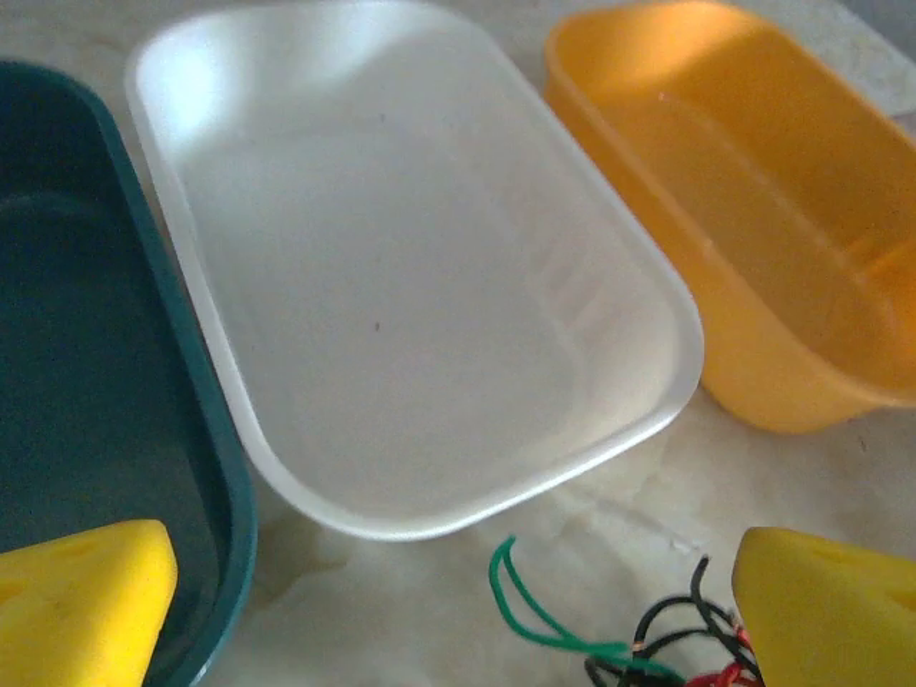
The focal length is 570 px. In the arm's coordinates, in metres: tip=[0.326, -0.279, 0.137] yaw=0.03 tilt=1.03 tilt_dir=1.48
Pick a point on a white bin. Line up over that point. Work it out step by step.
White bin: at (415, 286)
Going straight down, the gripper lands at: (382, 629)
Offset right in the image ~ 0.005 m
Offset up in the image ~ 0.146 m
Image right, in the arm's axes = (cos(yaw), sin(yaw)) = (cos(0.03), sin(0.03)) = (1.000, 0.030)
Image up, in the arm's axes = (-sin(yaw), cos(yaw)) = (-0.030, 1.000)
Move = offset right * image right + offset up * image up = 0.005 * (1.000, 0.030) + 0.146 * (-0.030, 1.000) = (0.001, 0.146) m
Goal = tip + move = (0.326, -0.279) + (0.001, 0.146) = (0.327, -0.133) m
Length of the move = sqrt(0.001**2 + 0.146**2) = 0.146 m
Lined up before moving (within 0.02 m)? 0.146 >= 0.02, so no
